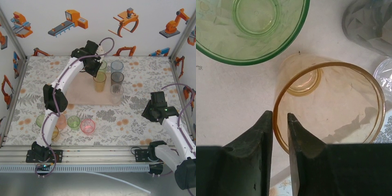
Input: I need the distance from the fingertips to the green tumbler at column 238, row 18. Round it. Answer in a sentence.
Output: Measured from the fingertips, the green tumbler at column 238, row 18 is 0.15 meters away.
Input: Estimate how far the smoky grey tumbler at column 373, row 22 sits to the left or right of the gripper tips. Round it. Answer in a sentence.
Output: The left-right offset of the smoky grey tumbler at column 373, row 22 with respect to the end effector is 0.08 meters to the right.
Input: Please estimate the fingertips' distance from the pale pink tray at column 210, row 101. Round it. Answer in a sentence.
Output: The Euclidean distance from the gripper fingertips to the pale pink tray at column 210, row 101 is 0.16 meters.
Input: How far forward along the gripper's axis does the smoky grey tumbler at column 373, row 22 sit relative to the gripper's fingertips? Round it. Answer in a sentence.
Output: Projected onto the approach axis, the distance from the fingertips to the smoky grey tumbler at column 373, row 22 comes to 0.06 meters.
